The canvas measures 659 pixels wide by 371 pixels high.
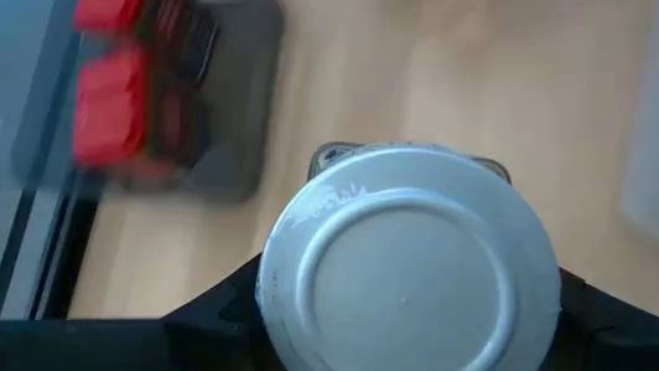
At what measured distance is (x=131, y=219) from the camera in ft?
1.047

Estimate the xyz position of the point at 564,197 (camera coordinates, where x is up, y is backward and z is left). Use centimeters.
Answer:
(-0.7, -23.2, -13.9)

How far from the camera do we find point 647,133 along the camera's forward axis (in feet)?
0.741

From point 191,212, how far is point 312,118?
11.5 cm

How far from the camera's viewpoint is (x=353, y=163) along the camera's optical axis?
0.210 feet

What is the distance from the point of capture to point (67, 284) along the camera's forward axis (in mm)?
317

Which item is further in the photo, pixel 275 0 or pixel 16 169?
pixel 275 0

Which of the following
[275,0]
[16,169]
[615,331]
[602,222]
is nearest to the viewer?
[615,331]

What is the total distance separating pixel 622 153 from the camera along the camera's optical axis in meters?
0.228

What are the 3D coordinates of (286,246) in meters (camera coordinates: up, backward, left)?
(-0.010, -0.065, 0.007)

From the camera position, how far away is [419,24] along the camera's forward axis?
11.21 inches

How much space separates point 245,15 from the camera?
331 mm

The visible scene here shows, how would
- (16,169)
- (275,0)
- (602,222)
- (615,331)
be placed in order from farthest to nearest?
(275,0) → (16,169) → (602,222) → (615,331)

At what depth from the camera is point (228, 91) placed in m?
0.322

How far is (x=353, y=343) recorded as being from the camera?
0.061m

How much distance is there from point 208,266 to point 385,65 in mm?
192

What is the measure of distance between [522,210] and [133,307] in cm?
31.0

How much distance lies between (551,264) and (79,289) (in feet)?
1.156

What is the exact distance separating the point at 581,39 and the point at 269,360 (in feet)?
0.906

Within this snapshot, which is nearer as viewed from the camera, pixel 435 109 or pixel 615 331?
pixel 615 331

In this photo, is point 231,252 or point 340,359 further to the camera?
point 231,252

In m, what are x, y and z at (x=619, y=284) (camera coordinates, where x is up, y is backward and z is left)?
(-0.054, -0.214, -0.160)

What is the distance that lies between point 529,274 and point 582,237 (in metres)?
0.200
